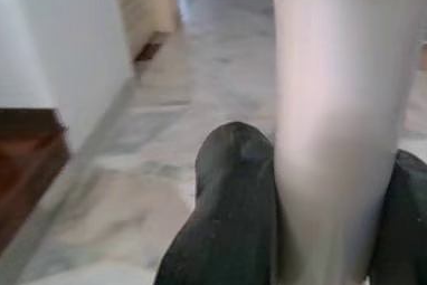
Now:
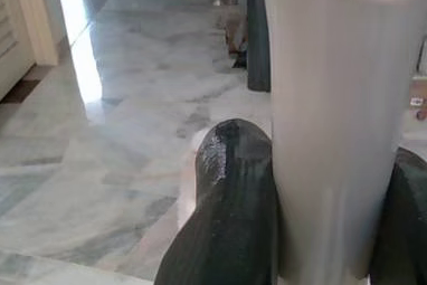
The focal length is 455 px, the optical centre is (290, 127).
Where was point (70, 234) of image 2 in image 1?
hidden
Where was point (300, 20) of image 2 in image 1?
moved
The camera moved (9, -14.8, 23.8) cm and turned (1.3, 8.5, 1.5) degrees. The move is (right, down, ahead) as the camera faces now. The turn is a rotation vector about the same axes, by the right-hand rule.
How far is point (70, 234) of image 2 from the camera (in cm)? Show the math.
Same point in image 1: hidden, so can't triangulate
Depth ≈ 116.1 cm
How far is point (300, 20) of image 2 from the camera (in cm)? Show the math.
Same point in image 1: it moved, so can't triangulate
Depth ≈ 6.0 cm
